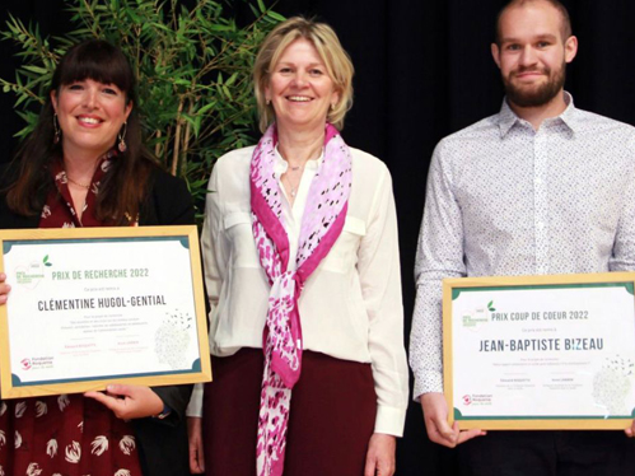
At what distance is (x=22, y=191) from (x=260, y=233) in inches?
23.4

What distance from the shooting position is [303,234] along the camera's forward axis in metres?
2.27

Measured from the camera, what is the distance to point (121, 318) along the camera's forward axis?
210 centimetres

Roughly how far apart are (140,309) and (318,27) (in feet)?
3.01

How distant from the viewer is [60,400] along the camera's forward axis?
2103 mm

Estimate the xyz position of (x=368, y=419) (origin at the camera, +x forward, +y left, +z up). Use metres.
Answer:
(2.28, -0.13, -0.46)

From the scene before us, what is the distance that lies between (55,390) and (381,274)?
0.87 metres

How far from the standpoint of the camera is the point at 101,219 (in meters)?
2.18

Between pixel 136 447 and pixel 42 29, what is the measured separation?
221cm

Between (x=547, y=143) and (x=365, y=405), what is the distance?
33.8 inches

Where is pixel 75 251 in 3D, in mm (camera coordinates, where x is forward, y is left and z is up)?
(2085, 569, -31)

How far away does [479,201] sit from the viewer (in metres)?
2.40

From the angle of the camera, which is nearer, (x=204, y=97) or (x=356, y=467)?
(x=356, y=467)

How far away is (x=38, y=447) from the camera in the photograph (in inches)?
81.4

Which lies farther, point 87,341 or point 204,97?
point 204,97

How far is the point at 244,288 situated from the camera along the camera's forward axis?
2.28 meters

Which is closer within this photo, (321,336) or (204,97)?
(321,336)

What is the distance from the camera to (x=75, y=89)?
7.40 feet

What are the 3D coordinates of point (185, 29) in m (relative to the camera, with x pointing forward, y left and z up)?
(2.65, 0.40, 0.62)

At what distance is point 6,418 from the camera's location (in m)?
2.10

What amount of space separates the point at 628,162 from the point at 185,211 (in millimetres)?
1169
